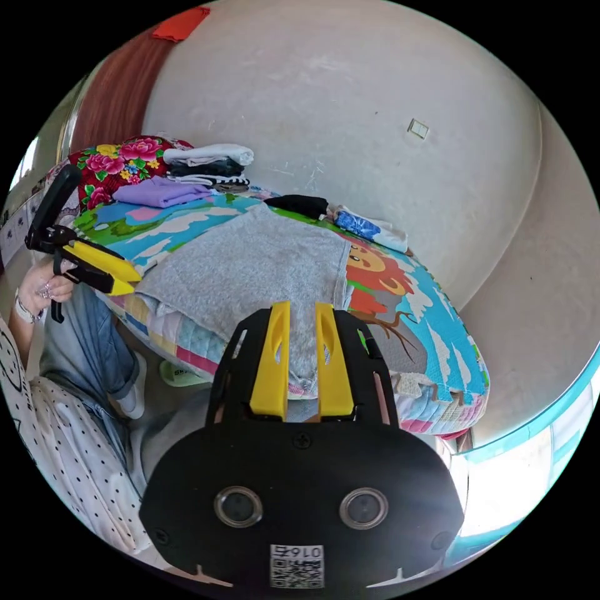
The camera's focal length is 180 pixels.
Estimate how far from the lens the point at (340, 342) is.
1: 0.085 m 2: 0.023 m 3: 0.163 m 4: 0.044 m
1
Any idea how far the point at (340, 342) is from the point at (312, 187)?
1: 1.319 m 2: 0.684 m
1
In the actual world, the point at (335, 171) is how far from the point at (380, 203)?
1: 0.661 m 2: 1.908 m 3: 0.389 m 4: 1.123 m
3
